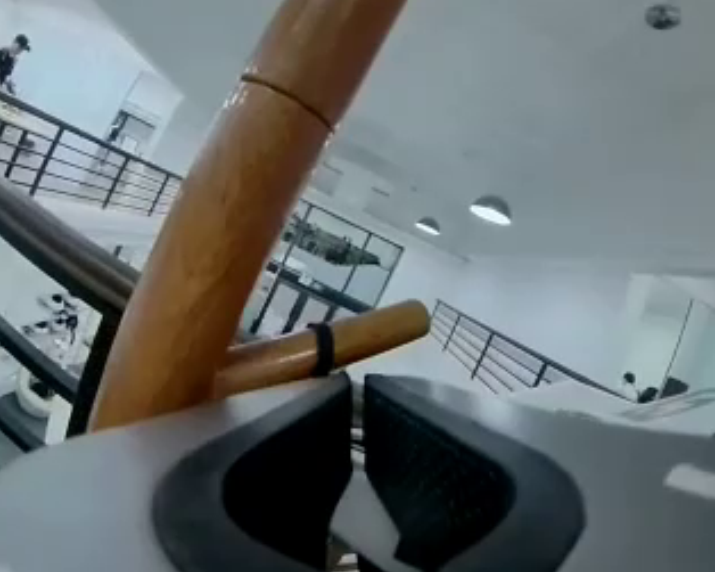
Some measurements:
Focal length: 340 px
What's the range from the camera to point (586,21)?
5.9 feet.

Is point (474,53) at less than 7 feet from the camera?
No.

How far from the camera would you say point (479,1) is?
6.8 feet.

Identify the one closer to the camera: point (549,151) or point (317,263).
Point (549,151).

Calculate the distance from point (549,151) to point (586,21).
5.9 feet.

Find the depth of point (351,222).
23.5 feet.

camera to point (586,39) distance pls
6.4 feet.

